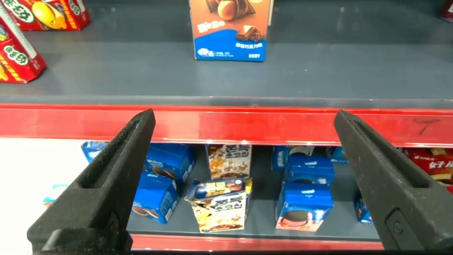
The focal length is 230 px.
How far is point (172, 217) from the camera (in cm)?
52.6
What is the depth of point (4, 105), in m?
0.23
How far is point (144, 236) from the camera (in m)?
0.50
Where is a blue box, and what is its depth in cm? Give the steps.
Location: (230, 28)
Endpoints: (192, 31), (267, 31)
Apparent size = 267 - 192 = 75 px
Real size ≈ 8.1 cm
Distance = focal length × real size / apparent size = 230 × 8.1 / 75 = 24.8 cm
